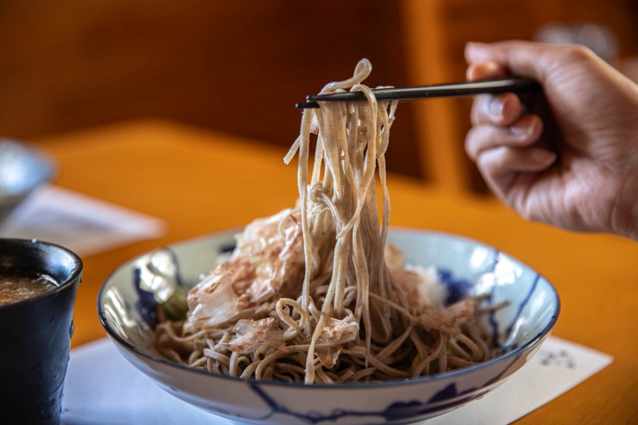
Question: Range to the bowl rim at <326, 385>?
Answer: 44.7 centimetres from the camera.

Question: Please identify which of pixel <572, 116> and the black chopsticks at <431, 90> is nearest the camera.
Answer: the black chopsticks at <431, 90>

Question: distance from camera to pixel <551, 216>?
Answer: 72.2 centimetres.

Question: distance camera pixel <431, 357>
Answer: Around 53.3 centimetres.

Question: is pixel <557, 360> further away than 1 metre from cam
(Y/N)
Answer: N

